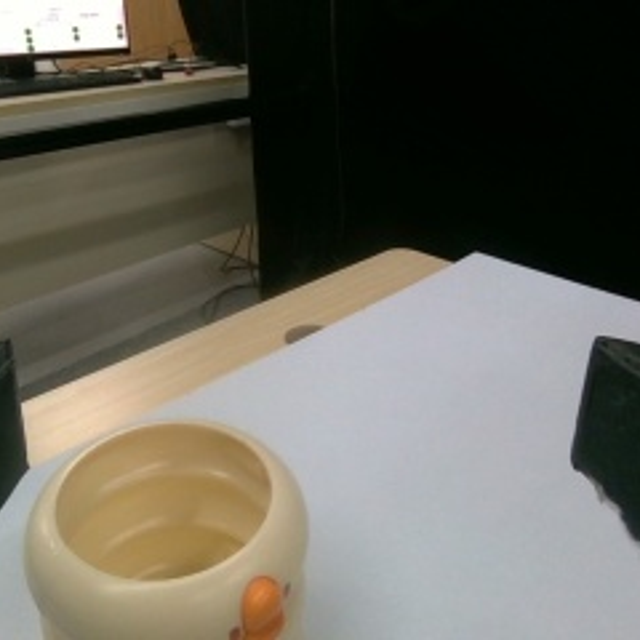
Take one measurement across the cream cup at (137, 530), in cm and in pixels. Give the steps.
Actual size ≈ 9.5 cm
Edge pixels: (28, 530), (305, 530)
Size in the image = 305 - 28 = 277 px
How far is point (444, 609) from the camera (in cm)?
27.1
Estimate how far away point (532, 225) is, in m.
1.079
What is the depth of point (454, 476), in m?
0.347
